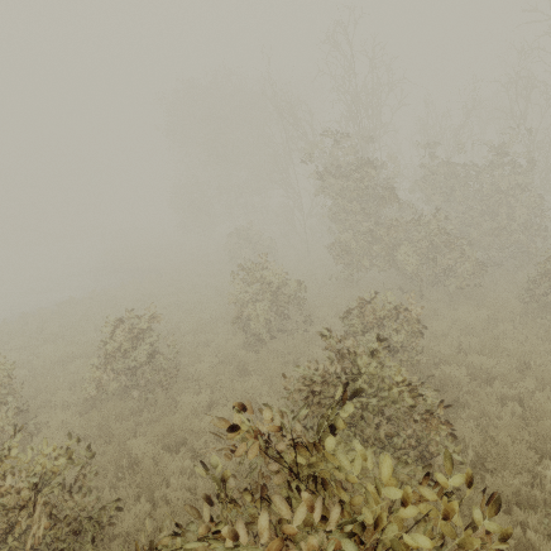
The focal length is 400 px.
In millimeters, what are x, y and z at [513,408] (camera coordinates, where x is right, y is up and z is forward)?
(4287, -2355, 7780)

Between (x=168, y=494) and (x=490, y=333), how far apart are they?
872 cm

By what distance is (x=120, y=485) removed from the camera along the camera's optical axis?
6.98 m

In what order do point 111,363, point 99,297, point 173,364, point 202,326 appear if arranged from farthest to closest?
point 99,297 → point 202,326 → point 173,364 → point 111,363

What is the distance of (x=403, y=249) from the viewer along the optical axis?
541 inches

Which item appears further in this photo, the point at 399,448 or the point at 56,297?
the point at 56,297

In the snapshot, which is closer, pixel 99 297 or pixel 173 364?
pixel 173 364

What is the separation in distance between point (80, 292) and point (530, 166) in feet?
77.8

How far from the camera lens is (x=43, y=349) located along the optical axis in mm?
13585

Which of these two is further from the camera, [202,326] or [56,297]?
[56,297]

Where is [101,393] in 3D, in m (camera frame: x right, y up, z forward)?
(-4.46, -2.96, 10.58)

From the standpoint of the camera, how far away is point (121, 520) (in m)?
6.07

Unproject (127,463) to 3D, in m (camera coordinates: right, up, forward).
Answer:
(-2.74, -3.39, 7.75)

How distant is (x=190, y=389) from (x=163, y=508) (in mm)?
4048

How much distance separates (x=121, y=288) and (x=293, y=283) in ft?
41.4

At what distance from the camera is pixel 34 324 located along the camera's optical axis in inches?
641

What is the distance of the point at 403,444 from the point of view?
19.1 ft

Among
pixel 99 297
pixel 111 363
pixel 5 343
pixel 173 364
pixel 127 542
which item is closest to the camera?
pixel 127 542

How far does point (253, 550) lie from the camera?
232cm
